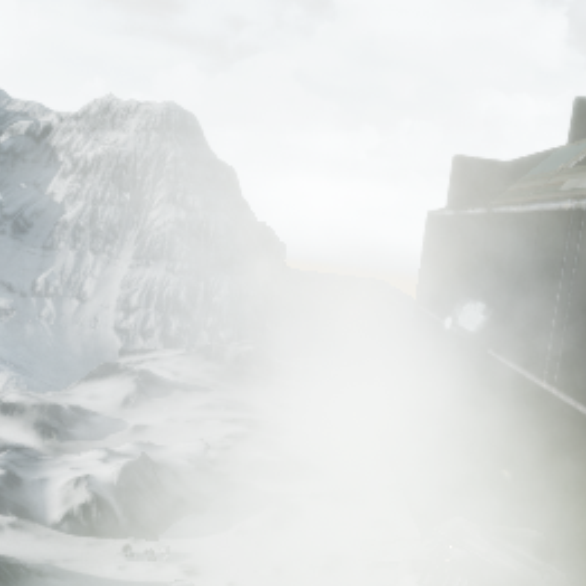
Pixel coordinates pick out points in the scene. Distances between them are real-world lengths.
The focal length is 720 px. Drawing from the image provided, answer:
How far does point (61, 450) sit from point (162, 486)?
174 centimetres

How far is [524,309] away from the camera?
6.19 meters

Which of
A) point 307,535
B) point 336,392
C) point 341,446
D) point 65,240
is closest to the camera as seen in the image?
point 307,535

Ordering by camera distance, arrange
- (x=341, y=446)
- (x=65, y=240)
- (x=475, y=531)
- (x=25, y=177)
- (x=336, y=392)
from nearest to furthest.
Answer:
(x=475, y=531) < (x=341, y=446) < (x=336, y=392) < (x=65, y=240) < (x=25, y=177)

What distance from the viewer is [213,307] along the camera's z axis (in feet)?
44.7

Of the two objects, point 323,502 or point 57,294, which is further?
point 57,294

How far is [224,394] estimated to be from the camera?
10.1m

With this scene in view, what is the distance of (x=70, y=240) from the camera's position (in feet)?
48.1

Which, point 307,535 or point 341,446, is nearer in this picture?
point 307,535

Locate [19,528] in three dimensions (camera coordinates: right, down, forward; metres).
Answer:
(-2.04, 1.80, 5.51)

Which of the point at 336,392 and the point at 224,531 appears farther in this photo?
the point at 336,392

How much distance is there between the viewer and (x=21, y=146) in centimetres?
1792

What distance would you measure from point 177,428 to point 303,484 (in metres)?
2.10

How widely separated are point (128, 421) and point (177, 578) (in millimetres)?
3774

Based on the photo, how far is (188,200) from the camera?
15.2 metres

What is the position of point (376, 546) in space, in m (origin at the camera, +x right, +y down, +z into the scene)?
(0.67, 1.99, 5.41)

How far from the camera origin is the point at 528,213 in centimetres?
640

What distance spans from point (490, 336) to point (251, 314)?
7.14 metres

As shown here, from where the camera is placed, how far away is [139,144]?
629 inches

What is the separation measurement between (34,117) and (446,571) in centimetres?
1798

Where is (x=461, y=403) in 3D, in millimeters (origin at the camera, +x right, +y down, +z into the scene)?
(1928, 1270, 7859)

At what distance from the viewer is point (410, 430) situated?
8.29 meters

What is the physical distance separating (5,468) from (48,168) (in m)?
12.0
